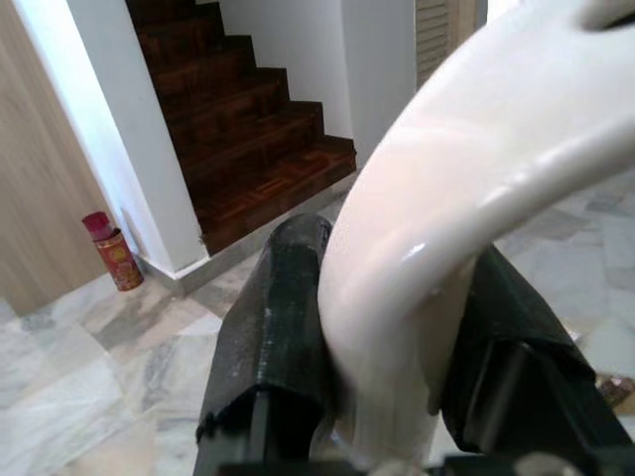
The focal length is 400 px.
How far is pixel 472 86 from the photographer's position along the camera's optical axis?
0.241ft

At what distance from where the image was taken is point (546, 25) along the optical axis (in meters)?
0.07

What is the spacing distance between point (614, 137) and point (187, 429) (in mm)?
1124

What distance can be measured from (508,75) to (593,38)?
1.2 cm

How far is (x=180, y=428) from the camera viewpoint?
3.277ft

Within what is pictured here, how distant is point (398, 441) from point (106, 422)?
1210mm

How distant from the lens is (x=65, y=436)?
40.43 inches

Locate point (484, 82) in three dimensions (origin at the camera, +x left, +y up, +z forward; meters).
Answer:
(-0.030, 0.026, 0.072)

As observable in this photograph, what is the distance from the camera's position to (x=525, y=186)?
64mm

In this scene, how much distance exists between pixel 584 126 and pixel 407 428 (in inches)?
2.32

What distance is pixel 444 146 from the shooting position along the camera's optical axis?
0.07 meters

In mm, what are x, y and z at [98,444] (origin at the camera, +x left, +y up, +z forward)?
(545, -530, 996)

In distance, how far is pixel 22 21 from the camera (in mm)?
1245

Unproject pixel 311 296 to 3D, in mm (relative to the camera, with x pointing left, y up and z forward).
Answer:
(1, -11, 68)

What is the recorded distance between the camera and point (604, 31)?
0.06 metres

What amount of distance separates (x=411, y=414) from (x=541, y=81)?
60 millimetres

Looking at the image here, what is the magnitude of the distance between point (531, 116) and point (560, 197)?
1.5 centimetres

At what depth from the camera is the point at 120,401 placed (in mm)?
1093
